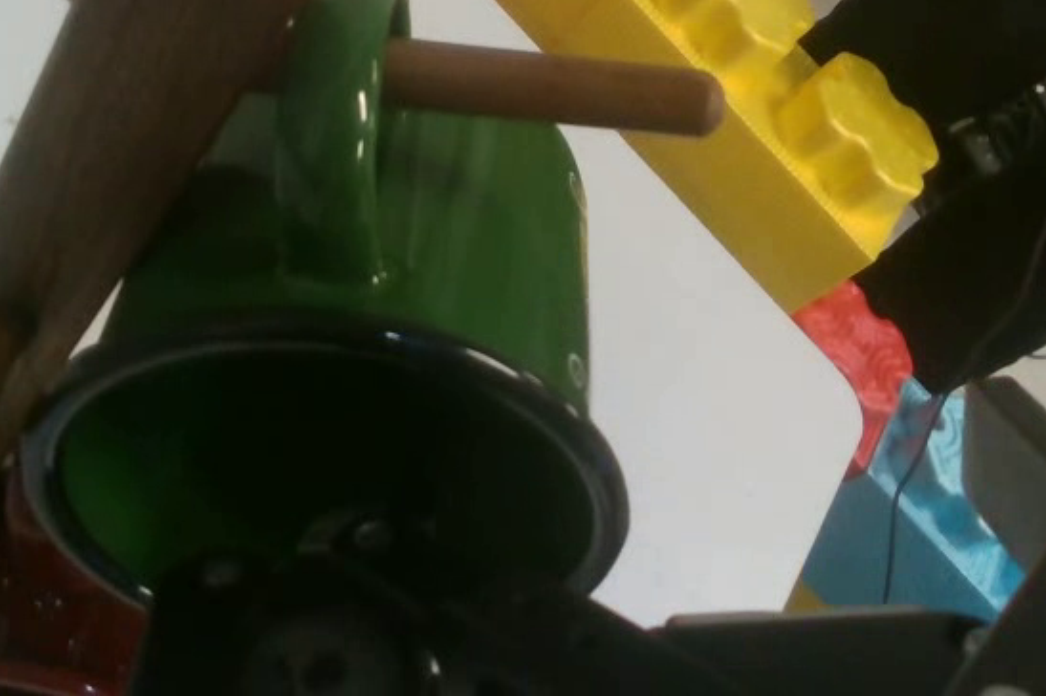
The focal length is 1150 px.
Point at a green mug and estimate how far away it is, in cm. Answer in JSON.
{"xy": [347, 331], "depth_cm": 14.9}
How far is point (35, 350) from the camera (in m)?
0.189
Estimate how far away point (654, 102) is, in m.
0.153
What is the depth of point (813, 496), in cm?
57.8
